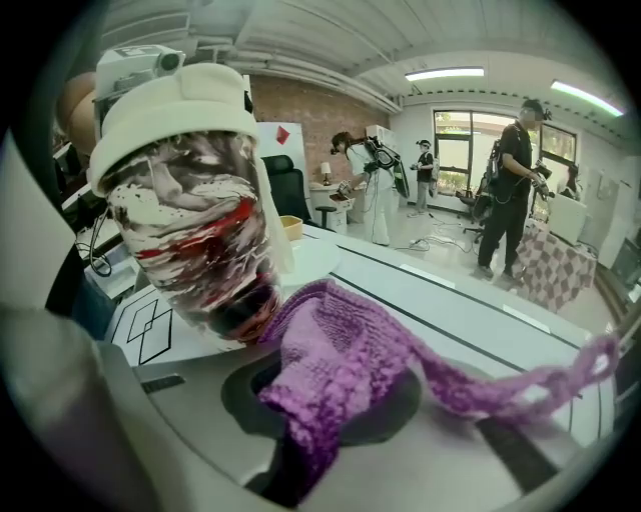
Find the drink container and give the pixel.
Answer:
(190,211)

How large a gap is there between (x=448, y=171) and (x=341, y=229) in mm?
3621

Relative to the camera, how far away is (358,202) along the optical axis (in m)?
2.80

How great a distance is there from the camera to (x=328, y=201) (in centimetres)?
223.8

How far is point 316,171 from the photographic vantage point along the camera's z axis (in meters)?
2.52

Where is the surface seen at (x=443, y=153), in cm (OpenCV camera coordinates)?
(323.0, -286.8, 291.3)

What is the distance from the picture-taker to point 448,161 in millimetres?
2923

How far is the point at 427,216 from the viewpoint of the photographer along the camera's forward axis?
3038 millimetres

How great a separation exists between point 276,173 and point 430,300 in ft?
5.27

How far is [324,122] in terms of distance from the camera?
2195mm

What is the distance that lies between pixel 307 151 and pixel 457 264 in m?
2.78

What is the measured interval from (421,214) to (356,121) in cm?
262.4

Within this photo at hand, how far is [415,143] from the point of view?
3149 mm

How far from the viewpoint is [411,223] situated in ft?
9.11

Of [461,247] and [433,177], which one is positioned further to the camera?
[433,177]

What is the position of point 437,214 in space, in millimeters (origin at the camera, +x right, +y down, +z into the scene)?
(2802, -1123, 3112)

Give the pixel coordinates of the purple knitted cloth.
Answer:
(342,370)

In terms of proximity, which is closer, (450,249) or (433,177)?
(450,249)

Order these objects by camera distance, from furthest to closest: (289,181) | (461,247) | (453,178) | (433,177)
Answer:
(453,178) → (433,177) → (461,247) → (289,181)
